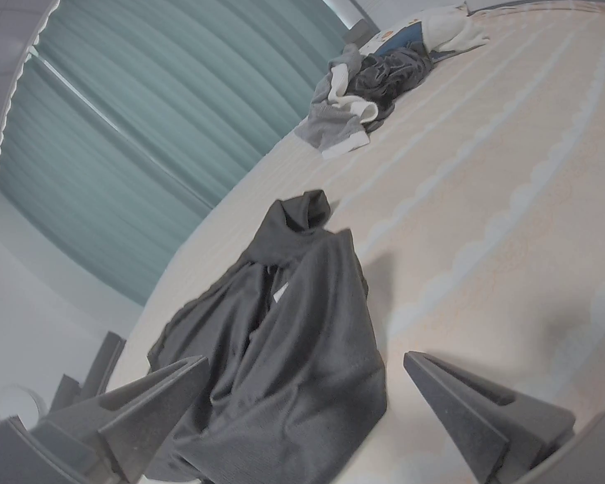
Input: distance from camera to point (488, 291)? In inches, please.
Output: 3.6 in.
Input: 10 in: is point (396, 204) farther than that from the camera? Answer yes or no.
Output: No.
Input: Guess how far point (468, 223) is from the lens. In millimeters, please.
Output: 122 mm.
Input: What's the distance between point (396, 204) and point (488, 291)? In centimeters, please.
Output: 11.2 cm.
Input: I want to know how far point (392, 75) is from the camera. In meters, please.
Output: 0.318 m.
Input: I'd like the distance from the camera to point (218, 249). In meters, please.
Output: 0.527 m.
